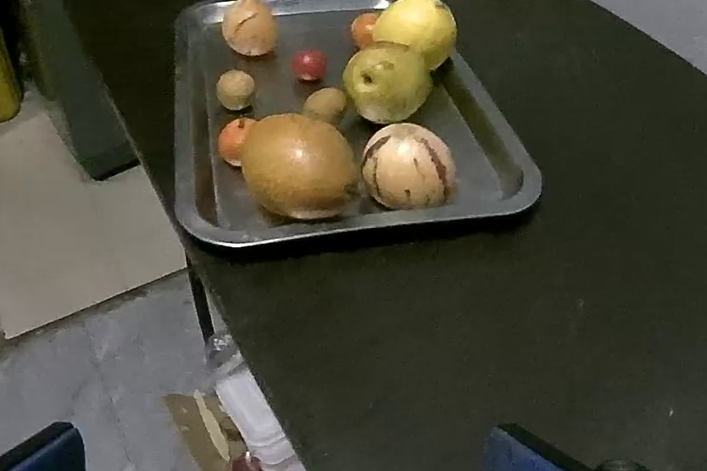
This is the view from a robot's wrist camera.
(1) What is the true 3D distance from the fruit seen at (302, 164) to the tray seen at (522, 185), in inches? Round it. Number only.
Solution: 5
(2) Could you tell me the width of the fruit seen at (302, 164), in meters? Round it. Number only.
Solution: 0.06
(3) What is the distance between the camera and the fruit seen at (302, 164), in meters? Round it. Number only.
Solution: 0.30
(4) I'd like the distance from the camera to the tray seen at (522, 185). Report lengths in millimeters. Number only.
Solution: 334
